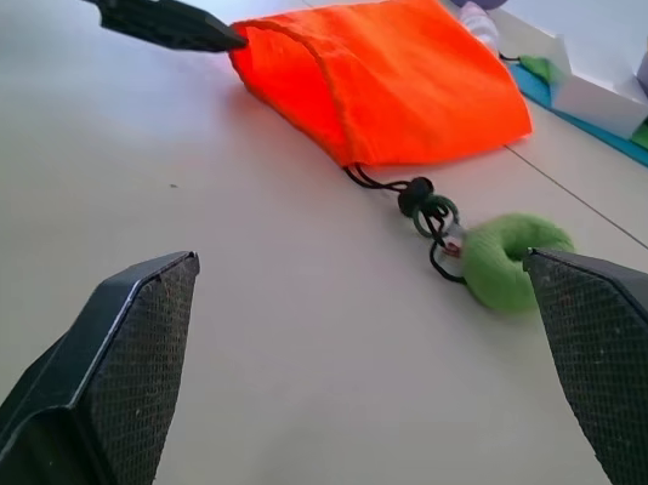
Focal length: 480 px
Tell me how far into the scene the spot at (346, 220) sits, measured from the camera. It's roughly 9.4 in from the lens.
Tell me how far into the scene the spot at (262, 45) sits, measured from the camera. It's roughly 12.3 in from the lens.
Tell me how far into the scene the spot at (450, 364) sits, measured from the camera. It's roughly 7.3 in from the lens.
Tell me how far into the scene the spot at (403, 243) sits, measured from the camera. It's roughly 9.3 in from the lens.
